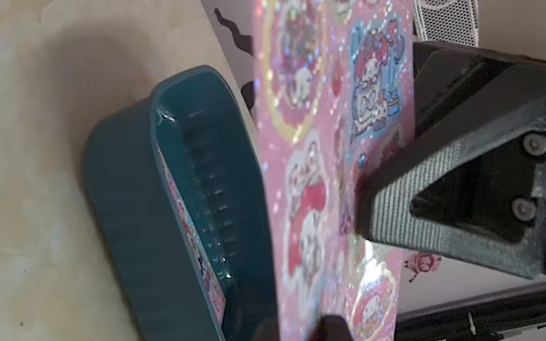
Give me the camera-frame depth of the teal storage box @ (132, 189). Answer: About 0.30 m.
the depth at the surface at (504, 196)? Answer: About 0.15 m.
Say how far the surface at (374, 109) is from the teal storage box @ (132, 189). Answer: About 0.22 m.
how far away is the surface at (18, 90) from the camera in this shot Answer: About 0.28 m.
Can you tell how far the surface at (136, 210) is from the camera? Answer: About 0.30 m.
